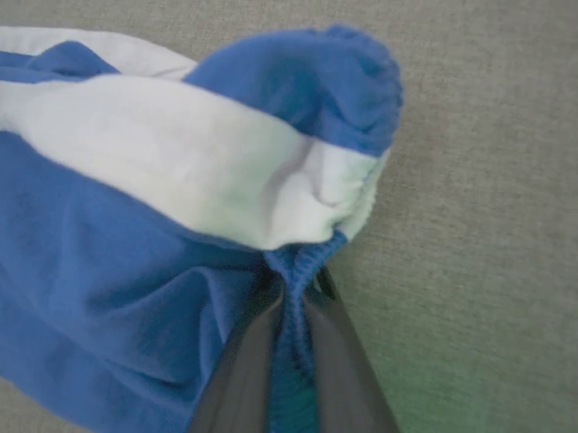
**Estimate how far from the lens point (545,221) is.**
9.3 cm

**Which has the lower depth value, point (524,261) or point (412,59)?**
Point (524,261)

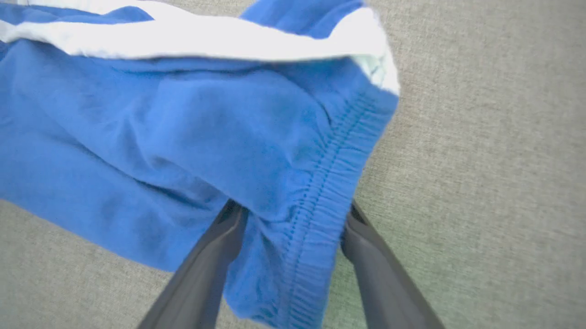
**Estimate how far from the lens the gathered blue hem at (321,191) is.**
8.7 cm

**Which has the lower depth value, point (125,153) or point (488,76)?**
Point (125,153)

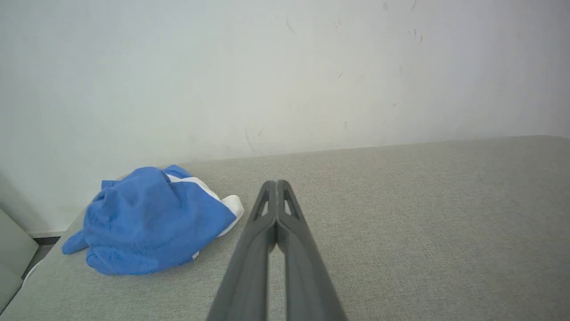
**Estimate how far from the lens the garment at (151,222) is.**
21.3 cm

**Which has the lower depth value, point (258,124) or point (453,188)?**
Point (453,188)

